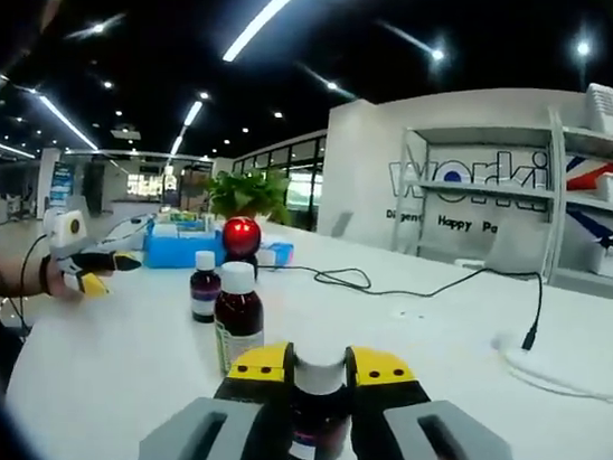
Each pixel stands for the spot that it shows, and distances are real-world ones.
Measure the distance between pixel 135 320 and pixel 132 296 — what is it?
0.10 meters

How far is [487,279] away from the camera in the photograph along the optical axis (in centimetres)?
61.6

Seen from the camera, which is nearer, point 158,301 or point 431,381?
point 431,381

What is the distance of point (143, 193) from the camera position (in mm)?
5029

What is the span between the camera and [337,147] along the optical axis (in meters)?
3.29

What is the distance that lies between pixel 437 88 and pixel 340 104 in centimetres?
165.7

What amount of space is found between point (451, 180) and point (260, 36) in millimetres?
2780

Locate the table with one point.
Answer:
(118, 348)

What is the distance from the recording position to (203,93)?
10.846ft

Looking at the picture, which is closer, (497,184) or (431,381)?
(431,381)

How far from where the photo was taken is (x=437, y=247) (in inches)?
86.47

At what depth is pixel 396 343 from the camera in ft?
0.94

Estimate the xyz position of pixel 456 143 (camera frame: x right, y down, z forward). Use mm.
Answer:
(1615, -955, 2084)

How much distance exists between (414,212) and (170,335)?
263.6 cm

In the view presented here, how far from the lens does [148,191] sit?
5105 mm

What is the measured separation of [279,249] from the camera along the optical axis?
0.63 metres

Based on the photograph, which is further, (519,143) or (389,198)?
(389,198)

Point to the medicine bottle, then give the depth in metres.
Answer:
(317, 404), 0.098 metres

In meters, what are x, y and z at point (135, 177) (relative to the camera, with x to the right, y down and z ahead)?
(-4.493, -1.360, 4.918)
